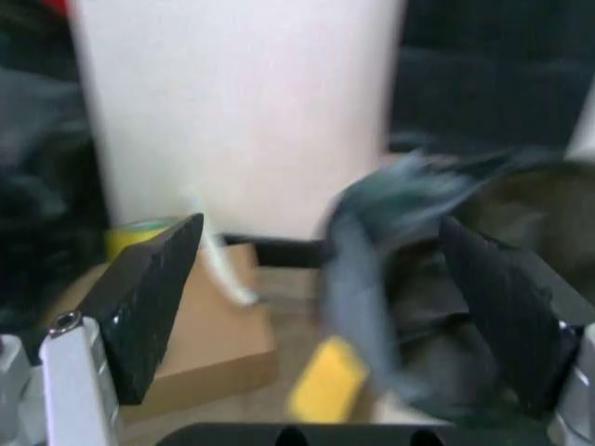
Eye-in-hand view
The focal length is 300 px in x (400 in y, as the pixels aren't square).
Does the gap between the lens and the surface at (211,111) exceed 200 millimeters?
Yes.
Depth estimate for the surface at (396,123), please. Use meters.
Roughly 0.441 meters.
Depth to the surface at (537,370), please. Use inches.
Roughly 3.1 inches.
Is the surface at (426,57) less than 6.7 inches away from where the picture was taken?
No.
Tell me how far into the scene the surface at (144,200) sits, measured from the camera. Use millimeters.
Roughly 533 millimeters.
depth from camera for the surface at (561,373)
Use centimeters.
Roughly 7.3 centimeters.
